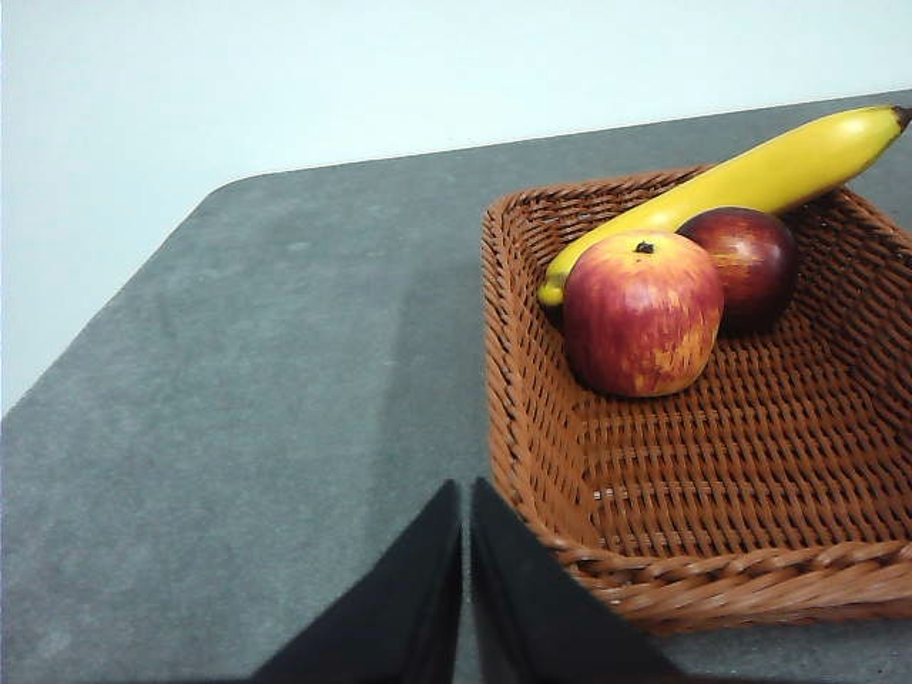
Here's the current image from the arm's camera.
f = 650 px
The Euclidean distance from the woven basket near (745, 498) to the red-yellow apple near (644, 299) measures 8.6 centimeters.
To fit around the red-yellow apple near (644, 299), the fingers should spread 6.7 centimeters.
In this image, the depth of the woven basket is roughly 24.9 centimeters.
